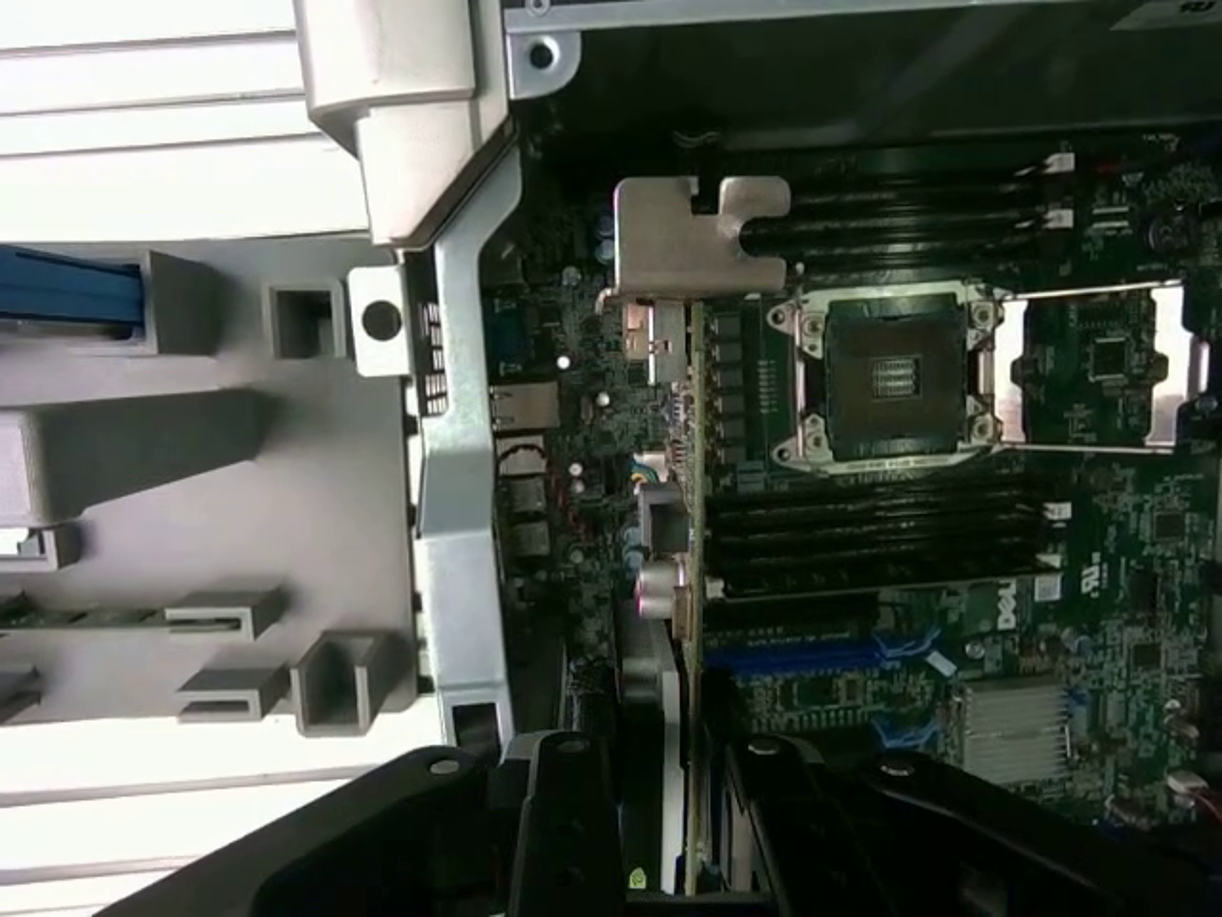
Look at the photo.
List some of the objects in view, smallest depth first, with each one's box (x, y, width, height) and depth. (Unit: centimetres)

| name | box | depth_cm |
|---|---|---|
| blue plastic part | [0, 246, 145, 86] | 22.2 |
| black memory slot | [790, 164, 283, 40] | 29.5 |
| black memory slot | [790, 183, 256, 33] | 29.6 |
| black memory slot | [741, 206, 305, 39] | 29.8 |
| black memory slot | [741, 214, 302, 42] | 29.8 |
| black memory slot | [741, 231, 300, 42] | 30.0 |
| black memory slot | [769, 246, 272, 31] | 30.0 |
| black memory slot | [724, 543, 319, 59] | 30.8 |
| black memory slot | [706, 481, 333, 52] | 31.3 |
| black memory slot | [706, 472, 325, 40] | 31.4 |
| black memory slot | [706, 501, 331, 43] | 31.4 |
| black memory slot | [708, 512, 335, 52] | 31.5 |
| black memory slot | [708, 529, 333, 50] | 31.6 |
| blue PCIe slot | [705, 629, 234, 47] | 31.8 |
| blue plastic part | [871, 716, 68, 35] | 32.1 |

